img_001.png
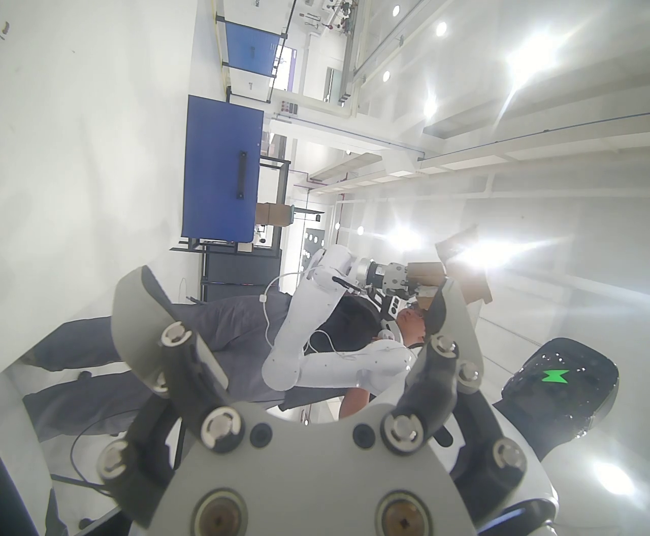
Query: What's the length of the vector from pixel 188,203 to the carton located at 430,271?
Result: ~0.63 metres
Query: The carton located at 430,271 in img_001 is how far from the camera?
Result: ~0.50 metres
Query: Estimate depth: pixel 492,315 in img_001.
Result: ~4.50 metres
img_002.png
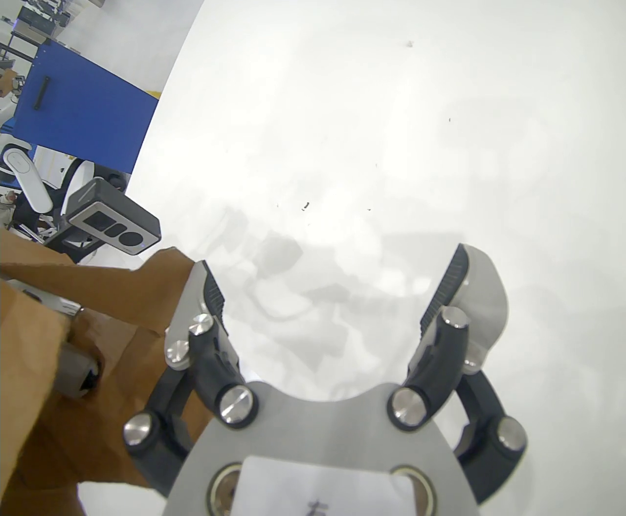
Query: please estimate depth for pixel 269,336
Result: ~0.27 metres
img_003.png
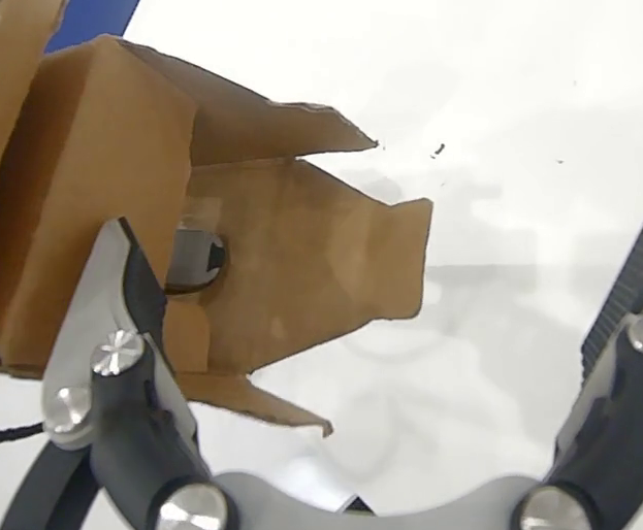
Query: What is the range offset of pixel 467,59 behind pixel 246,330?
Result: ~0.12 metres
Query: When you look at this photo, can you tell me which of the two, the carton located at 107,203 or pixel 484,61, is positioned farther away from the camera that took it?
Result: pixel 484,61
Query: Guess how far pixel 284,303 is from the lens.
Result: ~0.18 metres
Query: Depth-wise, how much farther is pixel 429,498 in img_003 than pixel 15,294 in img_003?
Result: ~0.18 metres
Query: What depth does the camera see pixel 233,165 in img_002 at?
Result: ~0.35 metres
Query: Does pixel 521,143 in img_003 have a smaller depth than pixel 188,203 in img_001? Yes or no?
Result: yes
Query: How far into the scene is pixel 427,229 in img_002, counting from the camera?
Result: ~0.21 metres
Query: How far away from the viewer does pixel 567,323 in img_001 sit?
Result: ~3.66 metres
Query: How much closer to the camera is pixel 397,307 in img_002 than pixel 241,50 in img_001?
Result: 3.74 metres
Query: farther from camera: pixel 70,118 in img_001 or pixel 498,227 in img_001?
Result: pixel 498,227 in img_001
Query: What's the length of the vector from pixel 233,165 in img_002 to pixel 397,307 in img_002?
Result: ~0.30 metres
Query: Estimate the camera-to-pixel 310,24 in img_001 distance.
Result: ~5.39 metres
